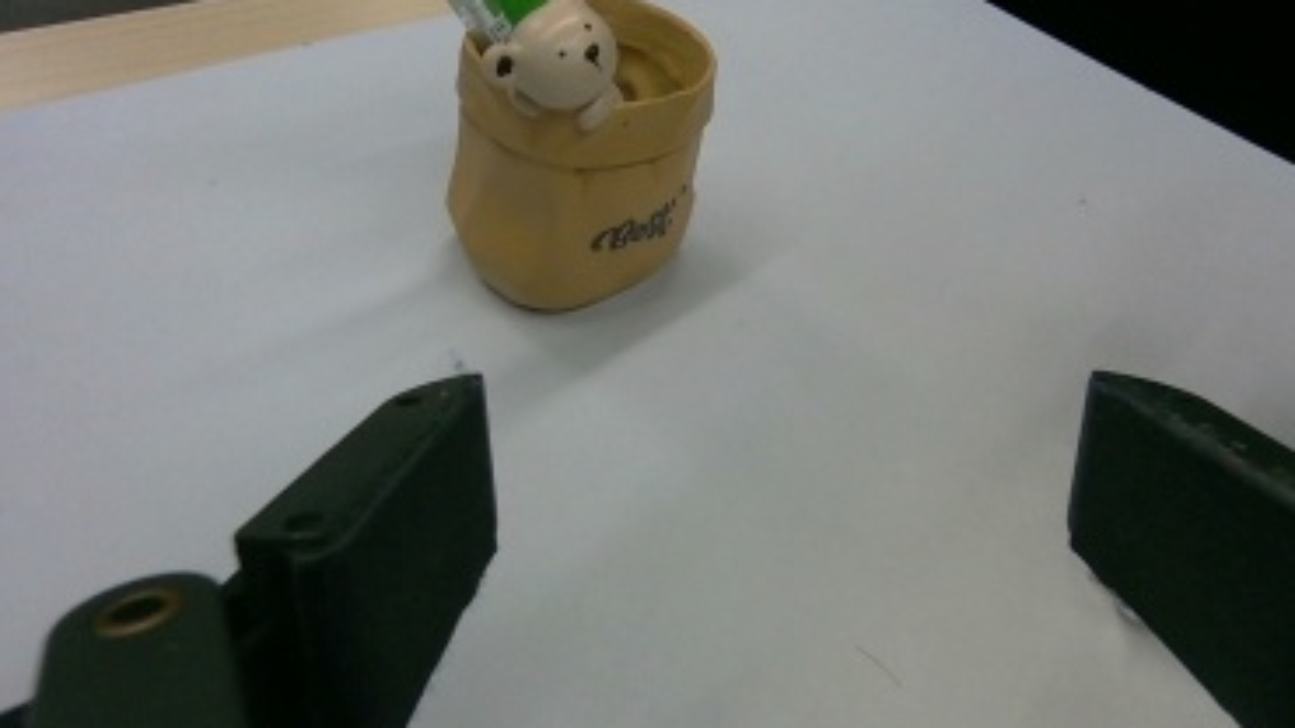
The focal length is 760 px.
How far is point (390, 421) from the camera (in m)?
0.08
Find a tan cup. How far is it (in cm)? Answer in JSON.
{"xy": [568, 197], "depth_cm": 22.2}
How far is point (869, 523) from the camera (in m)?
0.23
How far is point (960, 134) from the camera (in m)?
0.39
